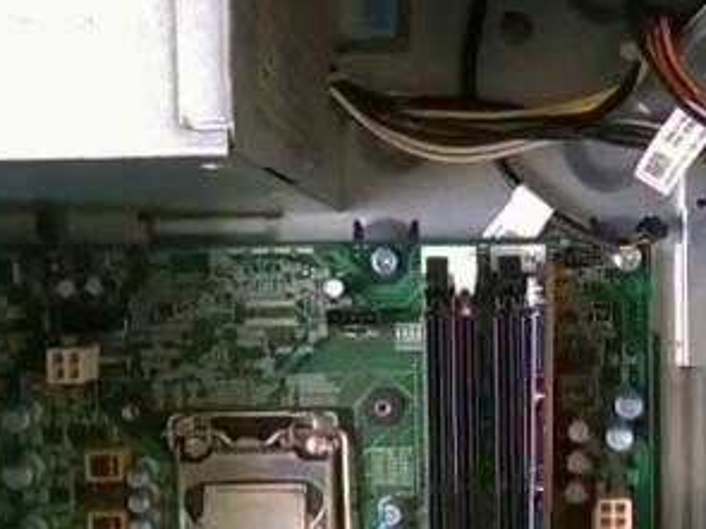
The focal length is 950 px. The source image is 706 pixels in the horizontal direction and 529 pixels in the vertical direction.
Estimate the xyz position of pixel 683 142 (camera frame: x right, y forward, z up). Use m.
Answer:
(0.089, 0.249, 0.033)

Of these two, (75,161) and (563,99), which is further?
(563,99)

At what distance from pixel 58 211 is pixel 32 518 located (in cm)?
9.2

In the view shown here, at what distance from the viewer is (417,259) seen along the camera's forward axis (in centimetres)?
28.2

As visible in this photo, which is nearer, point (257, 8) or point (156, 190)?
point (257, 8)

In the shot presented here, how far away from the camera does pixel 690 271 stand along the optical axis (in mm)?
278

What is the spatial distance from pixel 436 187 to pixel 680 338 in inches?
3.47

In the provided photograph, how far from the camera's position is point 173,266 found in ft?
0.948

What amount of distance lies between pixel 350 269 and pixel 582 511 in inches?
3.90

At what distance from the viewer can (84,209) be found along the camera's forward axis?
0.291 m

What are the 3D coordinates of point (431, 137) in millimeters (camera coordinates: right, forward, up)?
(23, 275, 36)

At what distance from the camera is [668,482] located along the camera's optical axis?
11.28 inches

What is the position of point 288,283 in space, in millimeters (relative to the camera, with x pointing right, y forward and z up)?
(-18, 286, -6)

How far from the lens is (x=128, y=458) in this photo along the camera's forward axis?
28.9cm

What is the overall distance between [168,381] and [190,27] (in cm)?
16.5

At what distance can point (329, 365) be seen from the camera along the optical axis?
0.933ft

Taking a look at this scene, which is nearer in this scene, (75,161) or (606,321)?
(75,161)

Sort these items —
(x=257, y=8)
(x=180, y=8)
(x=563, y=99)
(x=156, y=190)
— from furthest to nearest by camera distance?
(x=563, y=99), (x=156, y=190), (x=257, y=8), (x=180, y=8)

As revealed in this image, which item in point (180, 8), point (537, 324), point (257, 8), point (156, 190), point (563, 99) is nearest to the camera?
point (180, 8)

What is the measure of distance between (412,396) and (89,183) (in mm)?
129

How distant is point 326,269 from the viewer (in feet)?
0.934

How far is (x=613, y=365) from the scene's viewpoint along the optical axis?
276 mm

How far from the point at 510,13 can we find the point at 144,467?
17.5 cm
